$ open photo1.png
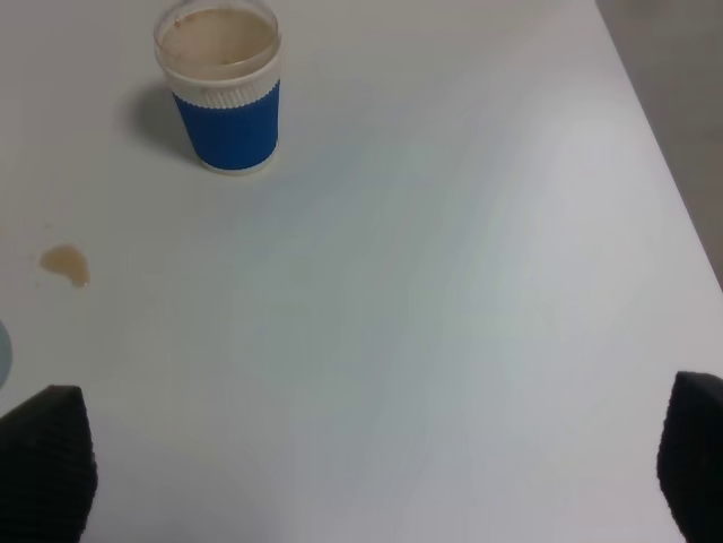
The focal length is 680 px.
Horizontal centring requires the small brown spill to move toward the right.
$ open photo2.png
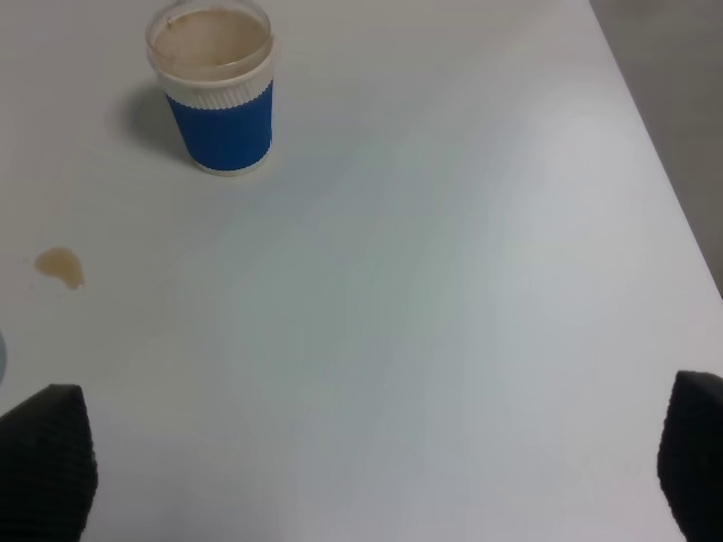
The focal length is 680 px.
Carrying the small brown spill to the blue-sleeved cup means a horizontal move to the right in the frame.
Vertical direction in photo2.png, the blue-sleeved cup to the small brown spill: down.
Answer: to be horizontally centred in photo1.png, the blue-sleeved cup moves right.
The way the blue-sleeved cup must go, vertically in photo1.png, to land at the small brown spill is down.
